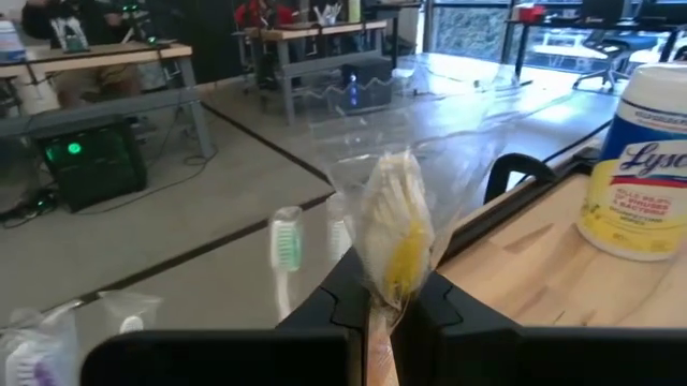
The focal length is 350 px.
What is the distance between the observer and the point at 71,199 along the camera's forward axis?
234.4 cm

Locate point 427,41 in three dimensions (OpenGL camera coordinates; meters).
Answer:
(1.289, 2.436, -5.434)

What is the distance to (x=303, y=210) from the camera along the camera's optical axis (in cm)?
221.8

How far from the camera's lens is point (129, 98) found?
255.3 centimetres

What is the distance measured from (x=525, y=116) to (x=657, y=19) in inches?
52.50

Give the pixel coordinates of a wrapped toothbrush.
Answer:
(394,241)

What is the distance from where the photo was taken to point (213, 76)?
462.4 centimetres

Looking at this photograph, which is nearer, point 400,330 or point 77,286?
point 400,330

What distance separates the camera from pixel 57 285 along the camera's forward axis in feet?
5.657

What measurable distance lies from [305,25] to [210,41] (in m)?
1.729

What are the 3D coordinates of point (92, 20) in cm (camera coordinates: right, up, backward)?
(-194.4, 134.9, -264.1)

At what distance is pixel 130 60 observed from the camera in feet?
7.874

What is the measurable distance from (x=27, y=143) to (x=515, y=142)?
3.611 metres

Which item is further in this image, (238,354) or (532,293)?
(532,293)

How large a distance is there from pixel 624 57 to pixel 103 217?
4.951 metres

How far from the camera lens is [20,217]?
2305 mm

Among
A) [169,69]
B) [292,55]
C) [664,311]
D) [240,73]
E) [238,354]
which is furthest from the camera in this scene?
[240,73]

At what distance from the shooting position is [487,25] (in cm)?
467.0
